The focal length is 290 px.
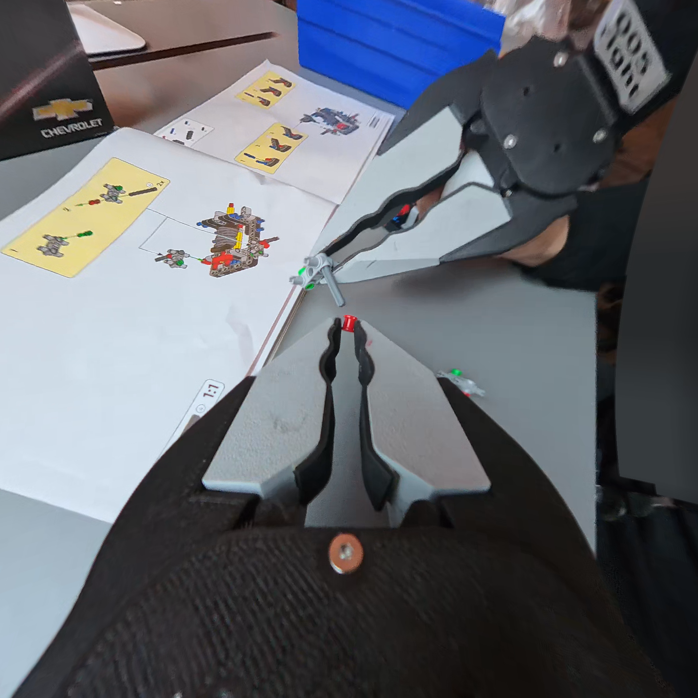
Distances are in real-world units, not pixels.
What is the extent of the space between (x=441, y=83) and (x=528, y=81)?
0.040 metres

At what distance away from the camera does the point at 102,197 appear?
21.3cm

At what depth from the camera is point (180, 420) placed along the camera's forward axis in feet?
0.502

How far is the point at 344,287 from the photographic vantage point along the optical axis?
0.232m

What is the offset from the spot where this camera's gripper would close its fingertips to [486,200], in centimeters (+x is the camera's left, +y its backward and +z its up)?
(-7.0, 0.4, 6.0)

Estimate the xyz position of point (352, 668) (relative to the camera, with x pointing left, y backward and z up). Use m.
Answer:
(0.000, -0.039, -0.042)

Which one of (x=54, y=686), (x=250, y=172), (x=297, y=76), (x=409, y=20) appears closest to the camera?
(x=54, y=686)

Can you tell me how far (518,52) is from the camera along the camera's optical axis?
0.456 ft

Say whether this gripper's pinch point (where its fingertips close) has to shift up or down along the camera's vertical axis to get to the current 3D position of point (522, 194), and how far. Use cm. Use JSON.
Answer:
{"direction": "up", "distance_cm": 6.3}

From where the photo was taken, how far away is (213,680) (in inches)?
1.49

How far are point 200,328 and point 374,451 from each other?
15.1 cm

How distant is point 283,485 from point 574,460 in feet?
0.709

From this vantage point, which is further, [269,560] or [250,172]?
[250,172]

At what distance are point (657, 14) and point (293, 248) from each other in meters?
0.197

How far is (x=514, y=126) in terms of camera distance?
142 millimetres

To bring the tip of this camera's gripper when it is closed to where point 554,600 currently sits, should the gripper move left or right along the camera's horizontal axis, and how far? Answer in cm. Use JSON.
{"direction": "right", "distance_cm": 3.2}

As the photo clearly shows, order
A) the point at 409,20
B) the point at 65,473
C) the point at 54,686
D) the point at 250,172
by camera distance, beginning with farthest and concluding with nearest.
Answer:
the point at 409,20
the point at 250,172
the point at 65,473
the point at 54,686

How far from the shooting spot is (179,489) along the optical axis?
63mm

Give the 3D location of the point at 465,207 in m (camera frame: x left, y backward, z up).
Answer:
(-0.059, -0.149, 0.072)

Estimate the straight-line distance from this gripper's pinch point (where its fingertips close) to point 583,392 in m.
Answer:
0.206

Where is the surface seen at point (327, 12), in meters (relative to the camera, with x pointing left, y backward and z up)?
(0.028, -0.389, 0.447)

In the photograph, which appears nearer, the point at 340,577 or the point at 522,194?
the point at 340,577

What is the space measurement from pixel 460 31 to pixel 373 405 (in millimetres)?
513

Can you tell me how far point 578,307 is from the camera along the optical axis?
28.5 cm

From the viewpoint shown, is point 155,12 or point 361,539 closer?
point 361,539

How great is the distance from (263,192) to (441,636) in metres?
0.283

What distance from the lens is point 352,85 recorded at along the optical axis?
0.447 metres
